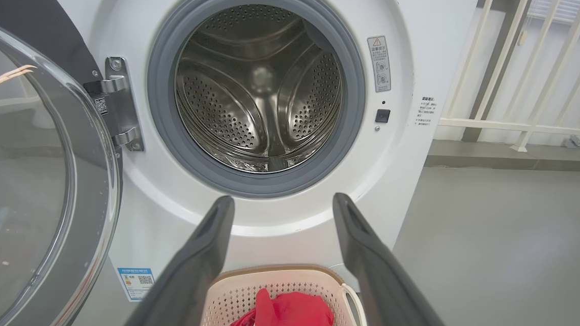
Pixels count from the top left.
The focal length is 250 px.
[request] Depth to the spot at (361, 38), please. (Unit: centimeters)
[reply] 36.3
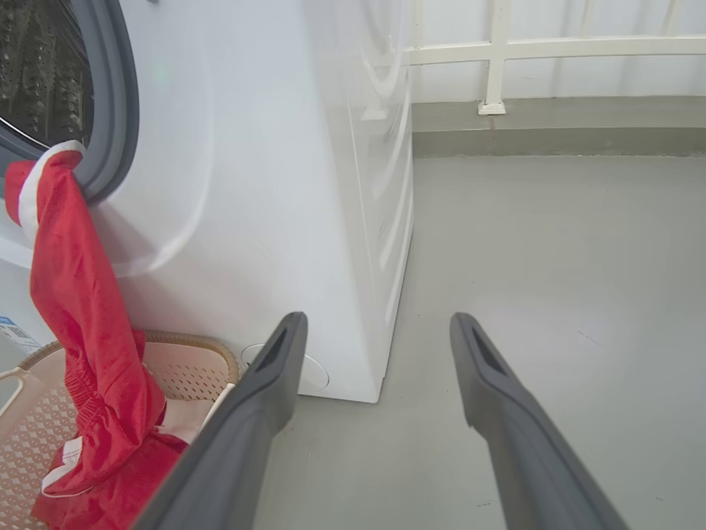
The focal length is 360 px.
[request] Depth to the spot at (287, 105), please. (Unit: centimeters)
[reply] 23.1
